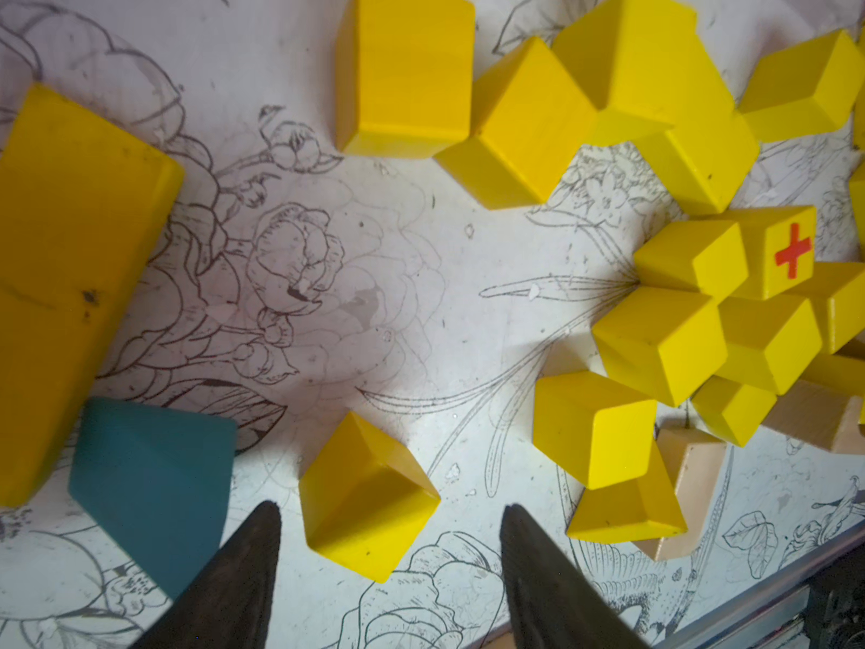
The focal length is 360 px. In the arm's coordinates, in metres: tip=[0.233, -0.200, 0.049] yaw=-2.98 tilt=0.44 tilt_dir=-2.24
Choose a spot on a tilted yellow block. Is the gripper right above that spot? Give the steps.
Tilted yellow block: pixel (370, 500)
Where the gripper would land: (381, 498)
Error right in the picture ~ -0.003 m
Error up in the picture ~ 0.000 m
Picture right, in the arm's axes = (cos(yaw), sin(yaw)) = (cos(-2.98), sin(-2.98)) = (-0.987, -0.161)
Picture up, in the arm's axes = (-sin(yaw), cos(yaw)) = (0.161, -0.987)
Move = error right * picture right + error up * picture up = -0.003 * (-0.987, -0.161) + 0.000 * (0.161, -0.987) = (0.003, 0.000) m
New position = tip + move = (0.233, -0.200) + (0.003, 0.000) = (0.236, -0.200) m
Length of the move = sqrt(0.003**2 + 0.000**2) = 0.003 m
Lined up (within 0.02 m)? 0.003 < 0.02, so yes
